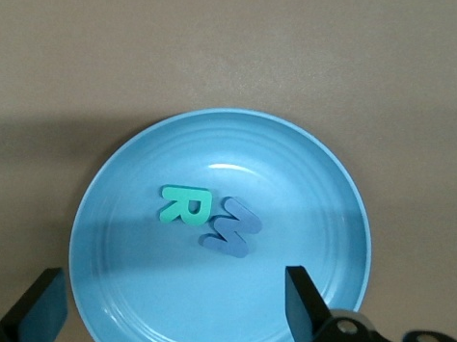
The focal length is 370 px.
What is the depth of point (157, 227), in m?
0.258
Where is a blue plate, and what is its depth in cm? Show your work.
Position in the image: (165, 299)
Edge pixels: (71, 237), (369, 237)
Size in the image = 369 − 71 = 298 px
Physical size ≈ 19.4 cm
Distance = focal length × physical size / size in the image = 370 × 19.4 / 298 = 24.1 cm
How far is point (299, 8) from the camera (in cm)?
25.9
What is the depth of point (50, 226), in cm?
25.8
